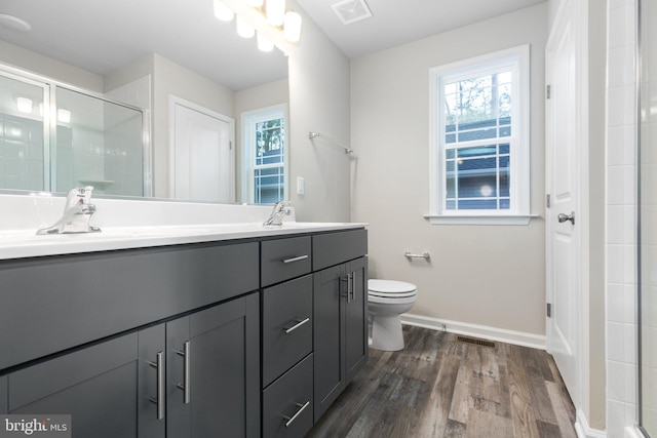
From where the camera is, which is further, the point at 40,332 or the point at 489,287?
the point at 489,287

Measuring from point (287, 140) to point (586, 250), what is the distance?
5.34ft

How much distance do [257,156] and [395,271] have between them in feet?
5.11

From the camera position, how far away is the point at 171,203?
1274 millimetres

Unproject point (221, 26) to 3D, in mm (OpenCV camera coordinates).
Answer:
(-549, -987, 1537)

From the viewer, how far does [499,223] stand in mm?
2223

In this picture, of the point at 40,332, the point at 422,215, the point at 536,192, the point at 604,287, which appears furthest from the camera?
the point at 422,215

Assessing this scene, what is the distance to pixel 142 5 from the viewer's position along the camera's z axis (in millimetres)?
1216

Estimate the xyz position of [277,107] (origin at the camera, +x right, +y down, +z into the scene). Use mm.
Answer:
(-312, -688, 1848)

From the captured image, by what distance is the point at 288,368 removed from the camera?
3.50 ft

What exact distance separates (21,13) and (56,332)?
1.03 m

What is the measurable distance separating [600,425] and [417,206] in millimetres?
1639

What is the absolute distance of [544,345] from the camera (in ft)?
6.85

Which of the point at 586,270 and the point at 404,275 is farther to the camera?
the point at 404,275

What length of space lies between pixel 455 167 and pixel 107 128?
2.28m

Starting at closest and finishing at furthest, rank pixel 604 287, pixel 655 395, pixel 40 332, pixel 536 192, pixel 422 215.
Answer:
pixel 40 332 → pixel 655 395 → pixel 604 287 → pixel 536 192 → pixel 422 215

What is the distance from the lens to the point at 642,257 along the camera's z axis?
42.2 inches

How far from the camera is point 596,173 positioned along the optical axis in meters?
1.20

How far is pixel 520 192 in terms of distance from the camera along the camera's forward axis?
2.18 meters

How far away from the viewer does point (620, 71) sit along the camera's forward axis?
3.67 feet

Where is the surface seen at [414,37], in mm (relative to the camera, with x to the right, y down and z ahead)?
(704, -1492, 2469)

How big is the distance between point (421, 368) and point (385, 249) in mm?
1046
